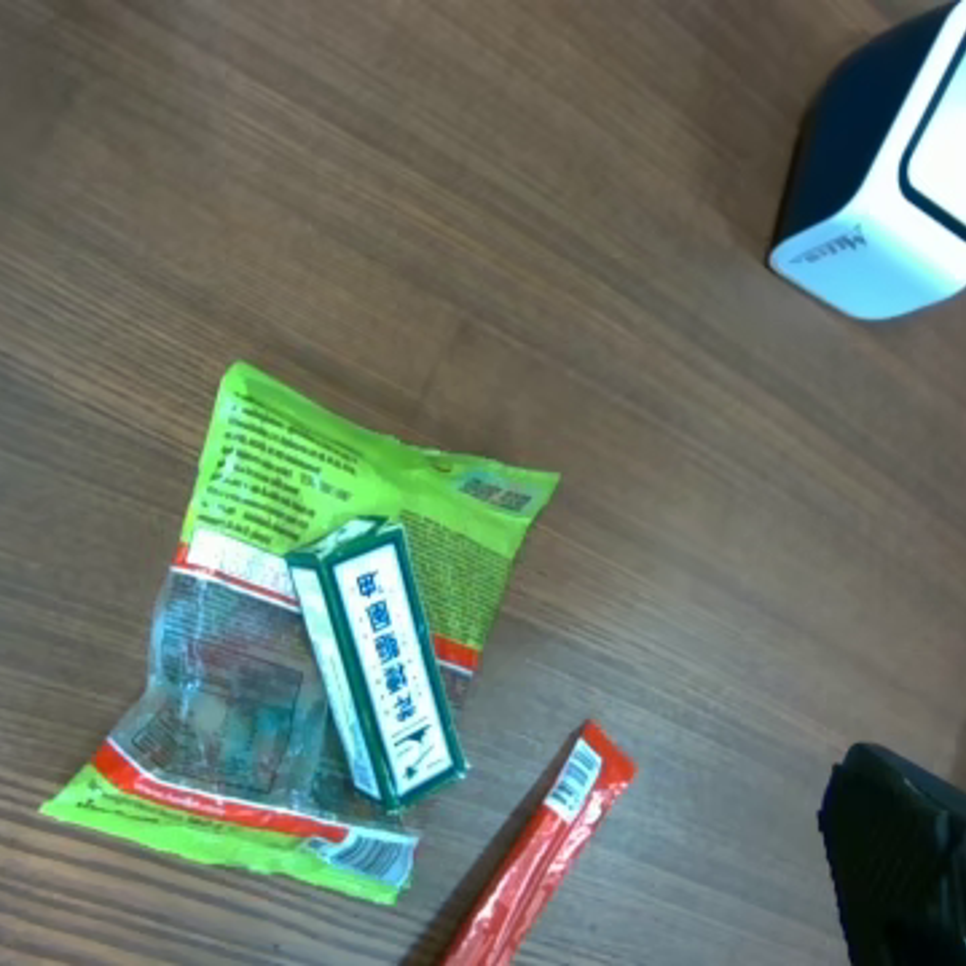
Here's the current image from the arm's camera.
- If I drag the white barcode scanner at pixel (943, 105) straight away from the green packet at pixel (216, 779), which way does it move in the image, left or right?
- right
- Claim one: the green packet at pixel (216, 779) sits left of the white barcode scanner at pixel (943, 105). Claim two: the green packet at pixel (216, 779) sits right of the white barcode scanner at pixel (943, 105). Which claim is false, the first claim or the second claim?
- the second claim
- With scissors working up from the picture's bottom, which of the white barcode scanner at pixel (943, 105) or the green packet at pixel (216, 779) do they reach first?
- the green packet
